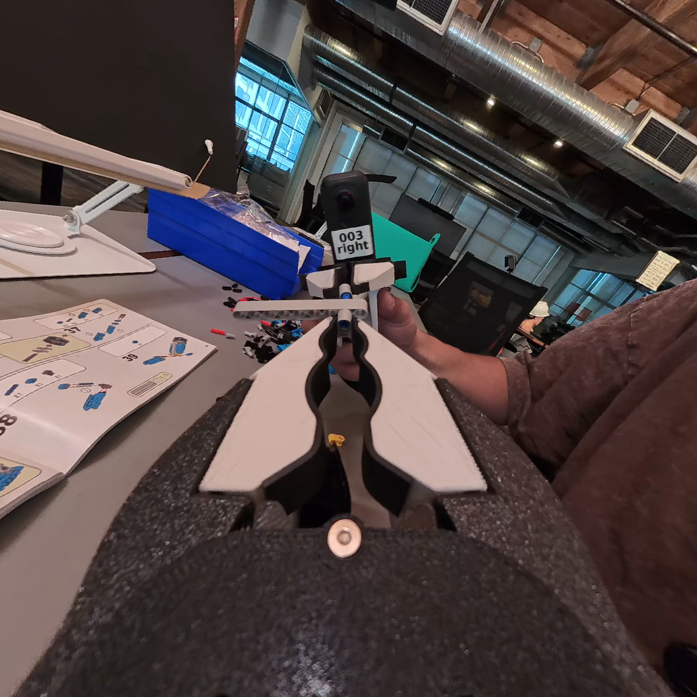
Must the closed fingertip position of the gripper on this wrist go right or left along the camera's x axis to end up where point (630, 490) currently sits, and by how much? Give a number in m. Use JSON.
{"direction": "right", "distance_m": 0.266}

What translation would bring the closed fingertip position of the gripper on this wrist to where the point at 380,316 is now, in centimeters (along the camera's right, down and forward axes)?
(2.9, -1.5, 11.5)

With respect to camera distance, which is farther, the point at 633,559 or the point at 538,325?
the point at 538,325

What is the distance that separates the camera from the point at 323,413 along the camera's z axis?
322mm

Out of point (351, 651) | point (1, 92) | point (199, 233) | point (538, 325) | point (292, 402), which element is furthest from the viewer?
point (538, 325)

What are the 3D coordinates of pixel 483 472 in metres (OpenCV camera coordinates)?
(0.031, 0.028, 0.067)

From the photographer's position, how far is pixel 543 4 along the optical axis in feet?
9.302

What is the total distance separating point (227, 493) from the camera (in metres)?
0.063

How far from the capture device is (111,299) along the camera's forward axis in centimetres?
32.2

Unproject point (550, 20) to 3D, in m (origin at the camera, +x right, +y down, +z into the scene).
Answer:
(2.035, -3.309, 2.950)

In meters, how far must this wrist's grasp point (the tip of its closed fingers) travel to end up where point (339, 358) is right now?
0.123

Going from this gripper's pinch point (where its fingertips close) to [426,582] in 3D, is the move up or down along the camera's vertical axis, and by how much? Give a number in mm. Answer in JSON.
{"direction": "down", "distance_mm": 51}

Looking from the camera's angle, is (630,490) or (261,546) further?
(630,490)

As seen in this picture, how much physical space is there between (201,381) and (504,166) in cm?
583.1

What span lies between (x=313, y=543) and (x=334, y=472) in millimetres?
213

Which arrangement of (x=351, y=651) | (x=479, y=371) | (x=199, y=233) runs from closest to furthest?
(x=351, y=651) → (x=479, y=371) → (x=199, y=233)

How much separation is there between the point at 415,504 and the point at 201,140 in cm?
50.9

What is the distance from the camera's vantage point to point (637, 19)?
6.528 ft

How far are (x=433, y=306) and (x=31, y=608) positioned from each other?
5.210 feet

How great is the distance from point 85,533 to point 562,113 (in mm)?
4244

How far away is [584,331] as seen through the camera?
0.383 meters

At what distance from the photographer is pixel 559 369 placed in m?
0.388

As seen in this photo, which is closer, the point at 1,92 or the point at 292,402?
the point at 292,402

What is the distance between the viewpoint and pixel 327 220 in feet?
0.947

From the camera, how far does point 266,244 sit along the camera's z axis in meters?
0.495

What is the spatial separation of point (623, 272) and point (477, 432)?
6774 mm

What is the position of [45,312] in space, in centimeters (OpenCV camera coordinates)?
(-27.0, -3.2, 26.1)
